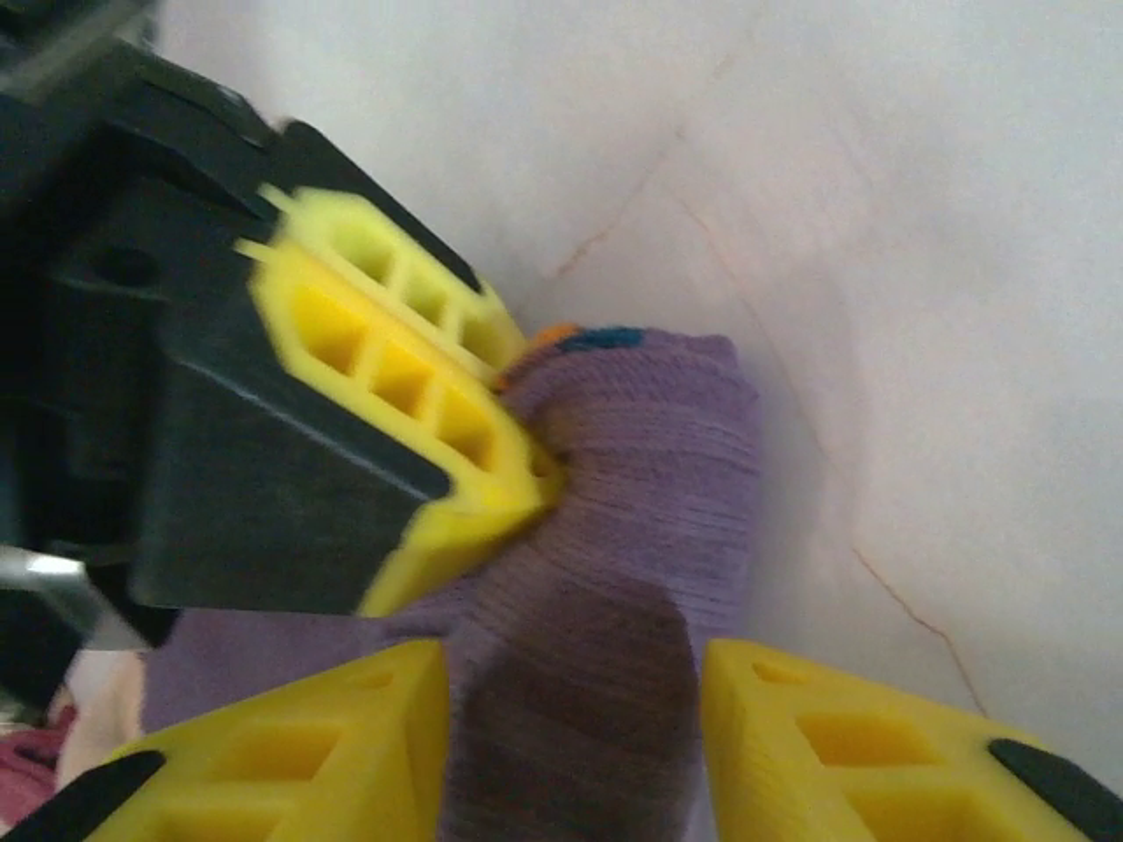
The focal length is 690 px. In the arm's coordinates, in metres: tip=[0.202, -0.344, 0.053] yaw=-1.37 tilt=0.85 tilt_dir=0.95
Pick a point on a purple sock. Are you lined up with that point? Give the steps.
Purple sock: pixel (615, 527)
Spot straight below the gripper: (573, 676)
Offset right in the picture: about 0.005 m
Offset up in the picture: about 0.020 m
Picture right, in the arm's axes = (cos(yaw), sin(yaw)) = (cos(-1.37), sin(-1.37)) = (0.199, -0.980)
Picture up, in the arm's axes = (-sin(yaw), cos(yaw)) = (0.980, 0.199)
Move = offset right * picture right + offset up * picture up = 0.005 * (0.199, -0.980) + 0.020 * (0.980, 0.199) = (0.021, -0.001) m
Goal = tip + move = (0.202, -0.344) + (0.021, -0.001) = (0.223, -0.345) m
Length of the move = sqrt(0.021^2 + (-0.001)^2) = 0.021 m
Lined up (within 0.02 m)? 0.021 >= 0.02, so no
